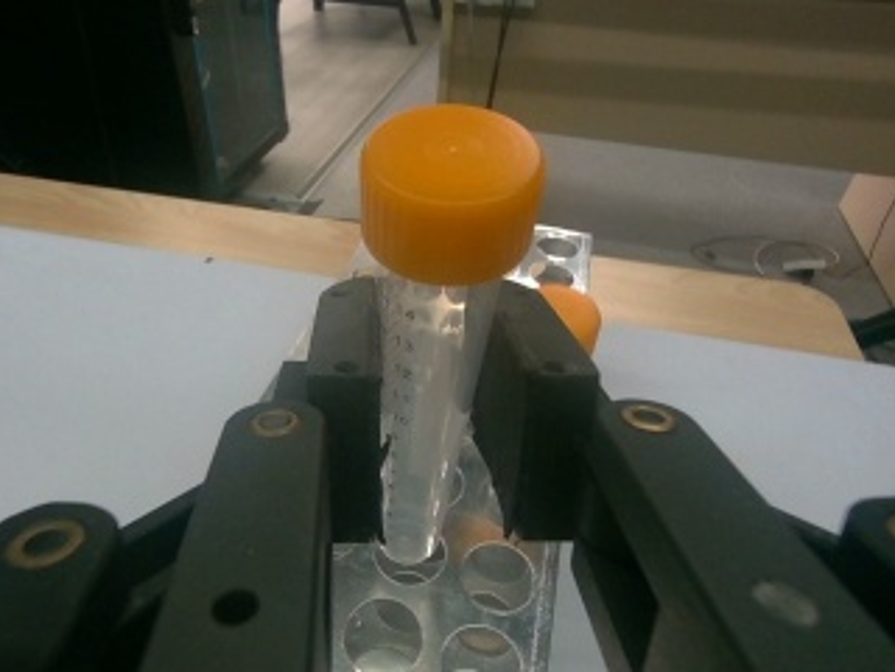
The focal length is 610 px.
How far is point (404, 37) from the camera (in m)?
3.333
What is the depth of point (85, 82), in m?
1.290
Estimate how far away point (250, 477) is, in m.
0.063
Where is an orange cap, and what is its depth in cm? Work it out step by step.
Location: (451, 166)
Endpoints: (362, 194), (541, 194)
Size in the image = 541 - 362 = 179 px
Actual size ≈ 1.8 cm
Distance = focal length · actual size / size in the image = 610 · 1.8 / 179 = 6.1 cm
